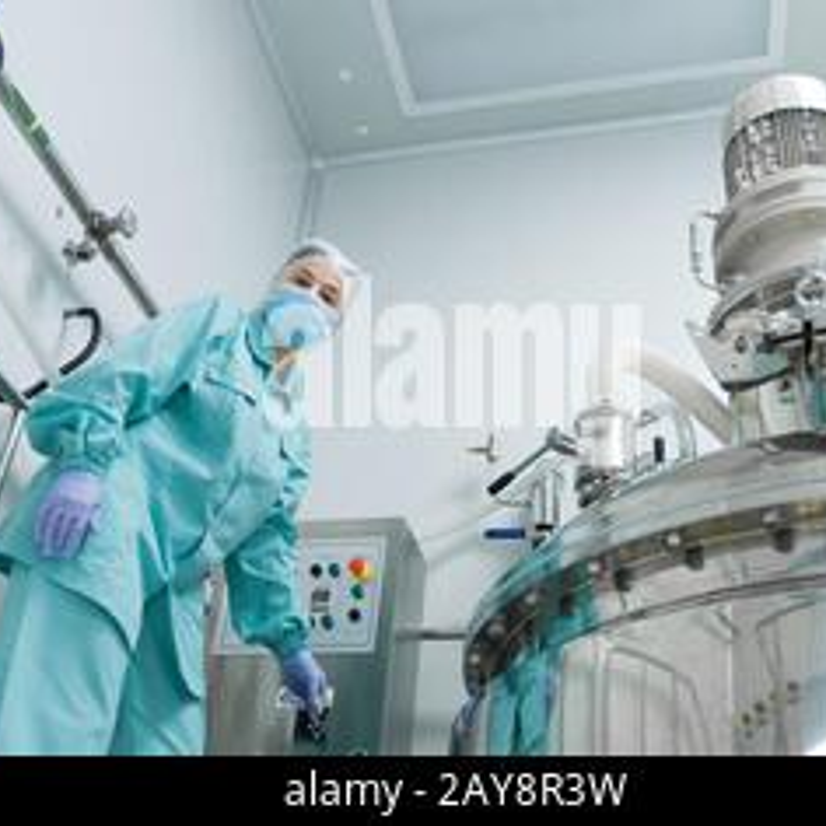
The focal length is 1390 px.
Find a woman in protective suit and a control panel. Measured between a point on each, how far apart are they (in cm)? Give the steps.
Woman in protective suit: at (159, 526), depth ≈ 270.9 cm
Control panel: at (334, 596), depth ≈ 350.0 cm
Gap in the image plane ≈ 36.2 cm
Depth gap = 350.0 - 270.9 = 79.1 cm
Straight-line distance = √(gap in the image plane² + depth gap²) = √(36.2² + 79.1²) = 87.0 cm
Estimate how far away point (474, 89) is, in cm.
469.6
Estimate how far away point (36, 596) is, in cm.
245.7
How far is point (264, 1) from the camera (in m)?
4.54
